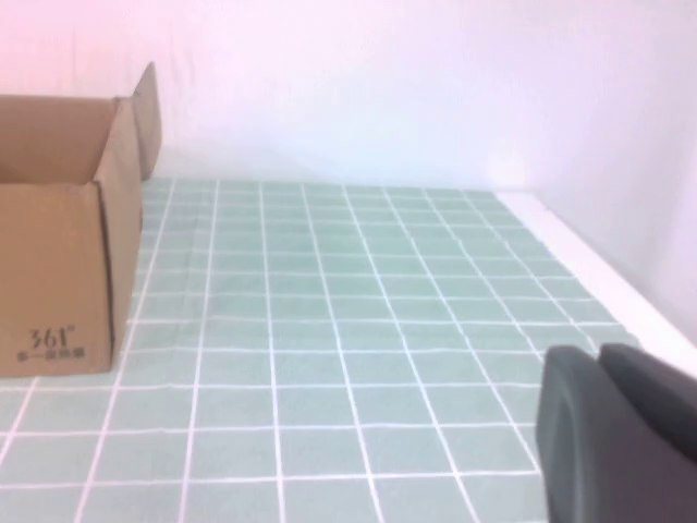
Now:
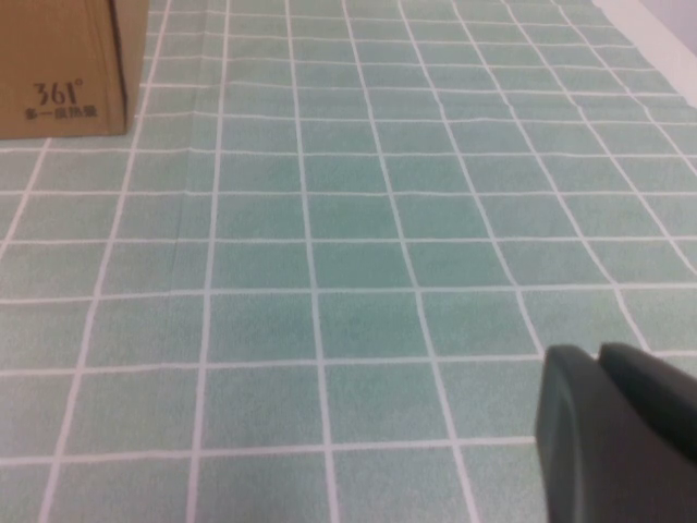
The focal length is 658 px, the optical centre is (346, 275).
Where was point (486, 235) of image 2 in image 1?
[449, 469]
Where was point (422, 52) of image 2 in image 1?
[384, 285]
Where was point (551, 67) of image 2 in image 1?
[501, 298]
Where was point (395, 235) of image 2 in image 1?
[363, 471]
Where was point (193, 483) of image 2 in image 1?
out of view
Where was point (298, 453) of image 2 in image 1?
out of view
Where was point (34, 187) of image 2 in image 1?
[18, 429]
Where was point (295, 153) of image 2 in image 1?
[269, 385]
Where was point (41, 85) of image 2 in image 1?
[36, 331]
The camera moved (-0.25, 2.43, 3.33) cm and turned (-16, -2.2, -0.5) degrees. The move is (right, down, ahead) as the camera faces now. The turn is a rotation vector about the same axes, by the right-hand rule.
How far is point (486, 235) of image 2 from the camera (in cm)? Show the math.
Match in image 1: (449, 469)
Lens distortion: small
Corrected for the turn = (449, 469) rotated by (16, 2.2, 0.5) degrees = (470, 281)
Shift in y = 281 - 235 = 46 px
Pixels from centre = 281 - 275 = 6 px
Depth = (focal length * move down - pixels from centre * move ahead) / shift = (658 * 2.43 - 6 * 3.33) / 46 = (1598.94 - 19.98) / 46 = 1578.96 / 46 = 34.3 cm
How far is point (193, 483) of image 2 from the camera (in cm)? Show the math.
Match in image 1: out of view, so can't triangulate
Depth by eye: about 23.9 cm
